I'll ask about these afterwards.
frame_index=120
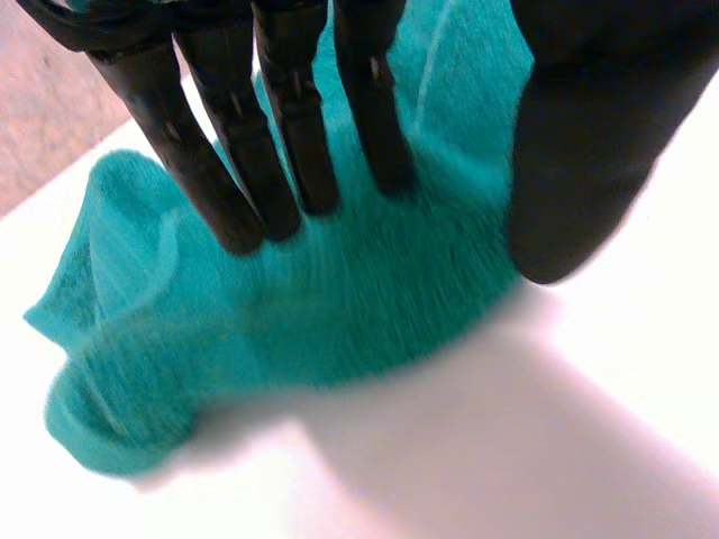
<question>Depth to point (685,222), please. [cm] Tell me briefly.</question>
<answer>Point (685,222) is at a depth of 18.2 cm.</answer>
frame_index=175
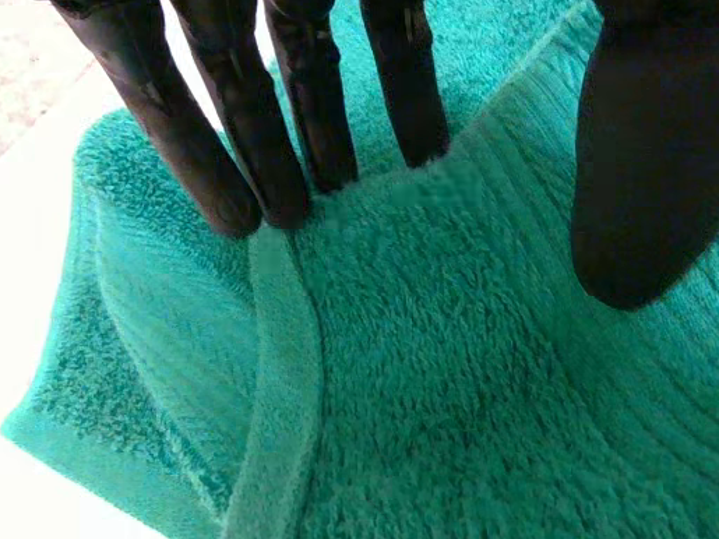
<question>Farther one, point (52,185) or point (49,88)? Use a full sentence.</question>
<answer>In terms of distance to the camera, between point (52,185) and point (49,88) the larger belongs to point (49,88).</answer>
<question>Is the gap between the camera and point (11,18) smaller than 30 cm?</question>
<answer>No.</answer>
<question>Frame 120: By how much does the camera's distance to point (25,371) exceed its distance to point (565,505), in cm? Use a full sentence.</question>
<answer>From the camera, point (25,371) is more distant than point (565,505) by 17.8 cm.</answer>
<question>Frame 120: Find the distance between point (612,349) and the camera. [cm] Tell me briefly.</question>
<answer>The distance between the lens and point (612,349) is 16.5 cm.</answer>
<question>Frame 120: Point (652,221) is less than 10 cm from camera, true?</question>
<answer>No.</answer>
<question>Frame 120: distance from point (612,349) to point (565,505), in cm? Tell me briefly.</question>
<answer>The distance from point (612,349) to point (565,505) is 5.9 cm.</answer>
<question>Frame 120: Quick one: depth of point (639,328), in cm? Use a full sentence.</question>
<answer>Relative to the camera, point (639,328) sits at a depth of 16.6 cm.</answer>
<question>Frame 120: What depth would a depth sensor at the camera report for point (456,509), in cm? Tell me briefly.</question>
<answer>Point (456,509) is at a depth of 15.4 cm.</answer>
